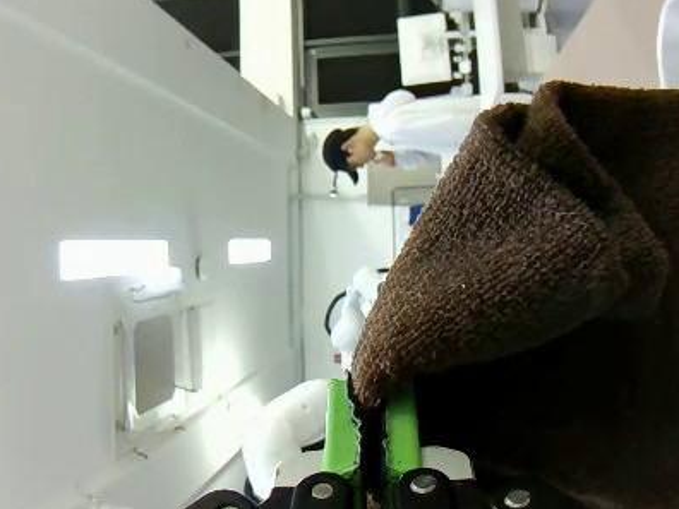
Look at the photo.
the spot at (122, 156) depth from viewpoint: 3.01 m
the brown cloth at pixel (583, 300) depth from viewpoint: 0.11 m
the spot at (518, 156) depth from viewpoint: 0.12 m
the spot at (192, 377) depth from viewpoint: 3.68 m
